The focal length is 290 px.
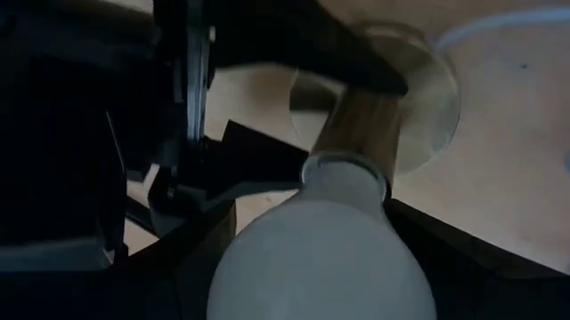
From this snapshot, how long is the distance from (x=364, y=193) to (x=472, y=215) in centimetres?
18.4

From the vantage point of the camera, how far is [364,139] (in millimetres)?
111

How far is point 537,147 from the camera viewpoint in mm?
169

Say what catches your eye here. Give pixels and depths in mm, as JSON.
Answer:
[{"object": "socket tube", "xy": [360, 124], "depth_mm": 121}, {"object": "white globe", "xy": [322, 261], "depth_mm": 63}]

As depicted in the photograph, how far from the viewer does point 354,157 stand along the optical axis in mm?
99

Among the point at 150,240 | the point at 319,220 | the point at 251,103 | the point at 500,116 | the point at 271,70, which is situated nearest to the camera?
the point at 319,220

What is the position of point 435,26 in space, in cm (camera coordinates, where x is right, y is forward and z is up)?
(7.9, 15.2, 7.2)

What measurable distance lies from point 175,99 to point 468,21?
149mm

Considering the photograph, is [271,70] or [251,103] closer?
[271,70]

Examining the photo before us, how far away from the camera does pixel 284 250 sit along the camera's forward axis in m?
0.065

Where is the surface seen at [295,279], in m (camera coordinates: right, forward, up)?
(0.002, 0.062, -0.025)

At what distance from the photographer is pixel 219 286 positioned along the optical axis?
6.8 cm

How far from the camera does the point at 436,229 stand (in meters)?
0.079

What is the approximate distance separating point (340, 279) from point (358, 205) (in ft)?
0.062

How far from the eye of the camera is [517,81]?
0.153 metres

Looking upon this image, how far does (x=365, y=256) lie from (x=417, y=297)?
1.5 centimetres

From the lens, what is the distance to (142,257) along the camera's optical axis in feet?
0.208

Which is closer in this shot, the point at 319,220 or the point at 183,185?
the point at 319,220
